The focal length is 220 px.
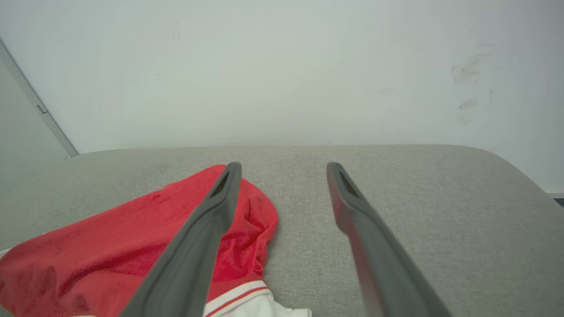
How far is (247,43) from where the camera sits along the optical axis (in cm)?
55.2

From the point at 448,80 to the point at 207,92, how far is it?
646 mm

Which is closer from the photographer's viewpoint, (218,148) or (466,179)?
(466,179)

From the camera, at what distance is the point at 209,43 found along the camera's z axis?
56.6 centimetres

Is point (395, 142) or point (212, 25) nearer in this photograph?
point (212, 25)

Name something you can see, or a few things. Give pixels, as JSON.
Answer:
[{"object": "garment", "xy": [109, 255]}]

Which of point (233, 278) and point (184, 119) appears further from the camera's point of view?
point (184, 119)

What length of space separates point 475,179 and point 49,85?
4.087 feet

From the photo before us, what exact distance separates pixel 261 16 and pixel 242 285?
56.0cm

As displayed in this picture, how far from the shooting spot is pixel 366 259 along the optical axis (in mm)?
65

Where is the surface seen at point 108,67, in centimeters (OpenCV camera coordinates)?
(-53.9, -27.7, 64.9)

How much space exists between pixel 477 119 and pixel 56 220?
957 mm

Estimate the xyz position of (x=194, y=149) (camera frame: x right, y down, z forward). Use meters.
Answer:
(-0.213, -0.015, 0.529)

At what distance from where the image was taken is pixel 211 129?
707mm

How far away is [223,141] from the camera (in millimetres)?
726

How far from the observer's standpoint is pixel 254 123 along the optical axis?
2.195ft

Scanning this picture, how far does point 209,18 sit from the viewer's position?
0.54m

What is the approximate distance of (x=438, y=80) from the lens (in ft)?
1.71
